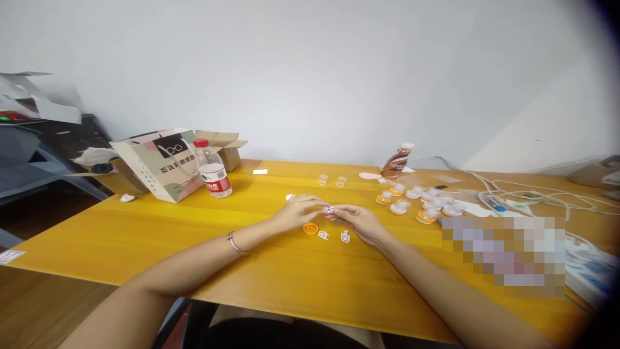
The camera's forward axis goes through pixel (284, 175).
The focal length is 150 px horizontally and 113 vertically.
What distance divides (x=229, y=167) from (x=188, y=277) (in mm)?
455

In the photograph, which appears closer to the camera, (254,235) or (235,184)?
(254,235)

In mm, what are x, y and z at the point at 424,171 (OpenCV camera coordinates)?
(568, -20, 620)

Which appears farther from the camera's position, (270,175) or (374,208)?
(270,175)

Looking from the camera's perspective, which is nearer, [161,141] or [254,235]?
[254,235]

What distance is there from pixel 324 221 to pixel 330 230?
3.2 centimetres

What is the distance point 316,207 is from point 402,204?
0.771 ft

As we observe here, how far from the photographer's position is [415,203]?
446mm

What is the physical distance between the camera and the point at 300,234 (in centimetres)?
34.2

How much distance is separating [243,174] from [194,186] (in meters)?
0.174

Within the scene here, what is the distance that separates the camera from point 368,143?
48.42 inches

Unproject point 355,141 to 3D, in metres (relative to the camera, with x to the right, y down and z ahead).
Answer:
(0.572, -0.359, 1.232)

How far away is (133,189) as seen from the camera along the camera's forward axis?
1.555 ft

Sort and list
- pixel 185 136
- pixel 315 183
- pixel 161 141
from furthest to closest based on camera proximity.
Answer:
pixel 315 183 → pixel 185 136 → pixel 161 141

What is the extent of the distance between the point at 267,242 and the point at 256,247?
25 mm

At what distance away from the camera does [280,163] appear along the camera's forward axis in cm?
69.0

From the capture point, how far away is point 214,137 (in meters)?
0.645

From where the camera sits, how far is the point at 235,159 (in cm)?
63.3

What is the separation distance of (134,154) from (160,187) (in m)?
0.127

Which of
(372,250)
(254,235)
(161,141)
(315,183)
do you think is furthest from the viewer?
(315,183)

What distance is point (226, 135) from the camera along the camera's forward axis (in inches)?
25.05

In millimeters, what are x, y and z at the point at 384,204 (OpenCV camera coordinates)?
(286, 112, 437)

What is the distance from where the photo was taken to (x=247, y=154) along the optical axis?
151.8cm
